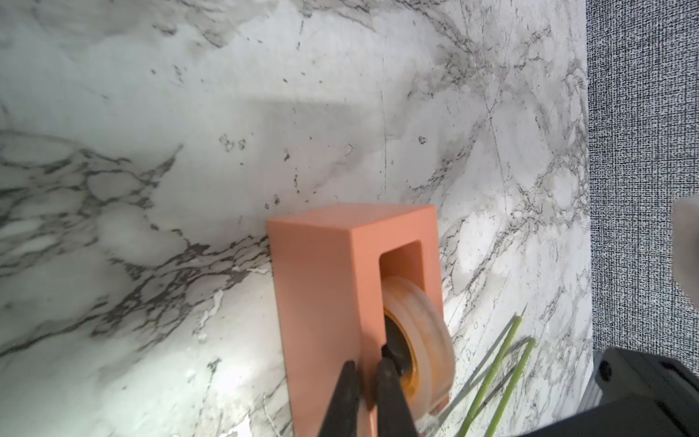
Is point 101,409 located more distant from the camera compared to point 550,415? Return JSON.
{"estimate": false}
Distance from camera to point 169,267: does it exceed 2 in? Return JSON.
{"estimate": true}
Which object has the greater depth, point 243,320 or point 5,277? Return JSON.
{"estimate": "point 243,320"}
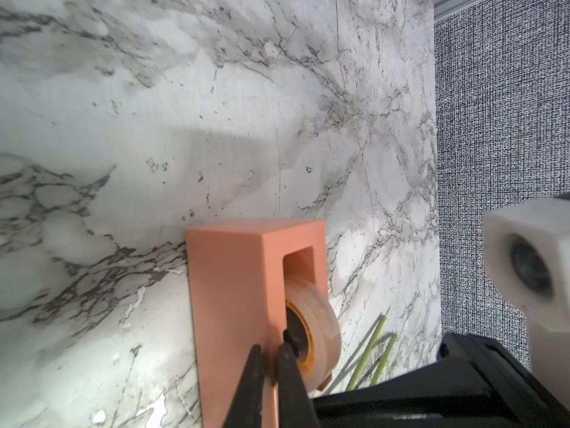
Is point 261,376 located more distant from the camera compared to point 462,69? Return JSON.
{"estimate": false}
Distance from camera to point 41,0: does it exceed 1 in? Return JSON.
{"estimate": true}
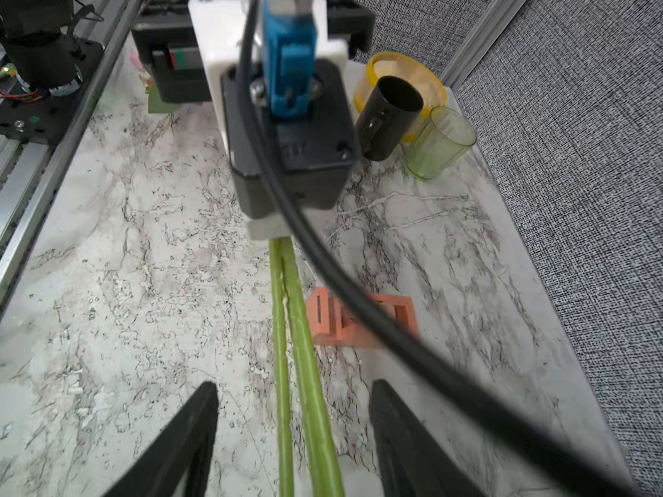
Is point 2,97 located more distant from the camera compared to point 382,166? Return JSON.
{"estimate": false}
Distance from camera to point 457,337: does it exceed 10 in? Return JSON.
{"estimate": true}
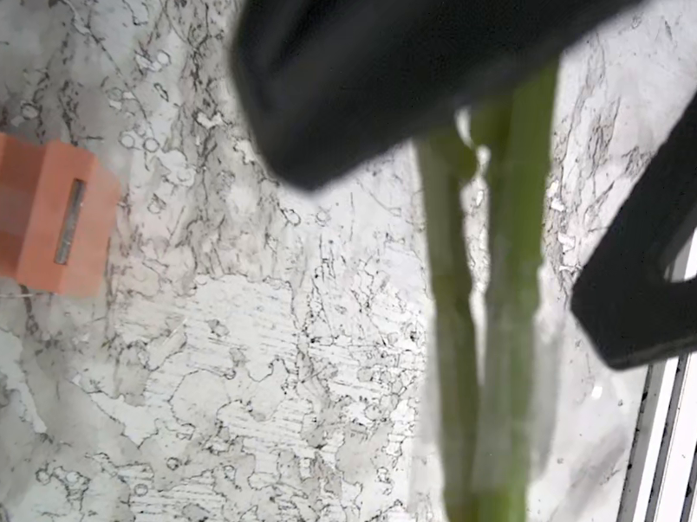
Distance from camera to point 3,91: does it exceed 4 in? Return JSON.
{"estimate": true}
